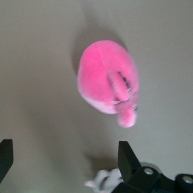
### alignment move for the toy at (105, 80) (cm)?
Jog 7.0 centimetres right and 5.2 centimetres up.

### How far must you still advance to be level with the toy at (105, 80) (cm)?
Approx. 21.5 centimetres.

